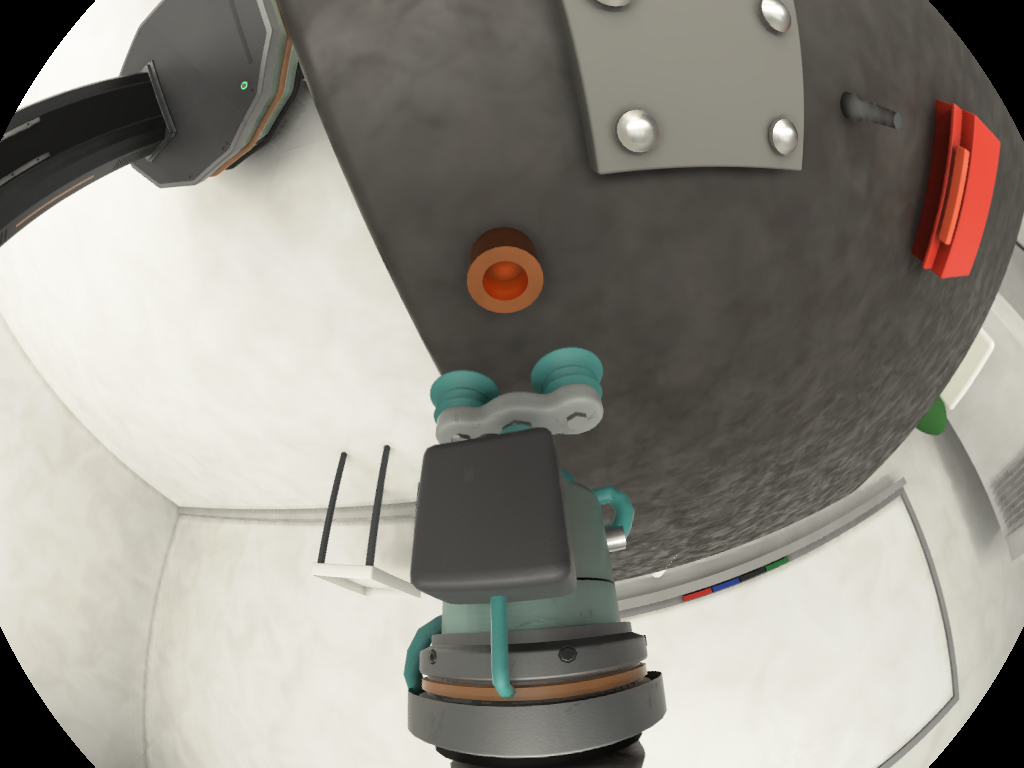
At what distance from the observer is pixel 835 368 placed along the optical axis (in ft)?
0.929

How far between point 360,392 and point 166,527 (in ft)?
12.586

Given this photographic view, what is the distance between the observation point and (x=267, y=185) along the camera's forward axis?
701 mm

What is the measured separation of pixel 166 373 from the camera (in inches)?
45.05

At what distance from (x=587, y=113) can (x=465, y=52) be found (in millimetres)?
67

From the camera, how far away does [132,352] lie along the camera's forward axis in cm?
100.9

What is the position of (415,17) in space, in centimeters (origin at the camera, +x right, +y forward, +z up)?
(-4.6, 8.9, 17.3)

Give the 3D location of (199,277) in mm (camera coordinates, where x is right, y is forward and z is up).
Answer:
(-1168, 852, 398)

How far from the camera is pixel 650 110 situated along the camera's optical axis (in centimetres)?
11.6

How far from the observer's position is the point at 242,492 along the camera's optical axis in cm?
206.5

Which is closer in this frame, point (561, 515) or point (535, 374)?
point (561, 515)

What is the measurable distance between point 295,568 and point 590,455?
2623mm

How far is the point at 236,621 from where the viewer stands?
1.598m

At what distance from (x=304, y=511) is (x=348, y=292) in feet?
6.763

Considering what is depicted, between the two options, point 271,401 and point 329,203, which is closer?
point 329,203

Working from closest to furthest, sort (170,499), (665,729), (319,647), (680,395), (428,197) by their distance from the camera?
(428,197), (680,395), (665,729), (319,647), (170,499)

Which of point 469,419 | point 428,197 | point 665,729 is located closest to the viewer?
point 469,419

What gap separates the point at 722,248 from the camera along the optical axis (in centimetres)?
18.8

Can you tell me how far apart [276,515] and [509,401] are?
3047 mm

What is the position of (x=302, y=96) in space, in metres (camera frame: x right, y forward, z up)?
(-0.548, 0.544, 0.752)

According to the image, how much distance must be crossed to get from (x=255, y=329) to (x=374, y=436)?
29.95 inches

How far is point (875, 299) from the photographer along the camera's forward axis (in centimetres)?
20.9
